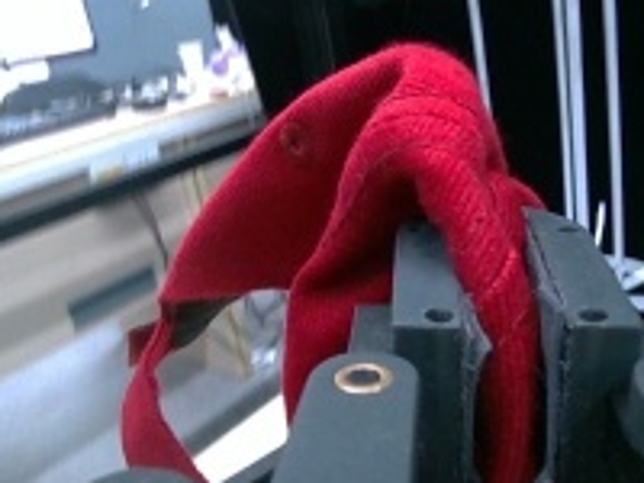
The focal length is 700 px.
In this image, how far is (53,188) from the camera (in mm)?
1398

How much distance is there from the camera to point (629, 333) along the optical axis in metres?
0.074

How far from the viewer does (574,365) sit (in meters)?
0.075

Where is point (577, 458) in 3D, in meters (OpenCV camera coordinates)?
(0.030, 0.025, 0.079)

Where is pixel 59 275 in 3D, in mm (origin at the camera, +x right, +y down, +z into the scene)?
(-538, 69, 1538)

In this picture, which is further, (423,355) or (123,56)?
(123,56)

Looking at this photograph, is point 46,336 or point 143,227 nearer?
point 46,336

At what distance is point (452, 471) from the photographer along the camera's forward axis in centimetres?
8.1

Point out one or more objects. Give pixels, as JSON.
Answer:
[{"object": "cap", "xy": [378, 165]}, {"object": "rack", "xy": [577, 49]}]

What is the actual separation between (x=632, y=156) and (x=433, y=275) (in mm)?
1299

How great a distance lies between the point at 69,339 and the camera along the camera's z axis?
5.155 feet

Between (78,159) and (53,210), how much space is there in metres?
0.138

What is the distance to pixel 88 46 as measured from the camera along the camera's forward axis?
1964 mm

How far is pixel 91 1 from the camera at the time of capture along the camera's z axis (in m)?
2.095

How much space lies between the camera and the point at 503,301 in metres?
0.084

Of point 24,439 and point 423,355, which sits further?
point 24,439

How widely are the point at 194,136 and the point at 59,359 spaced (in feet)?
2.963
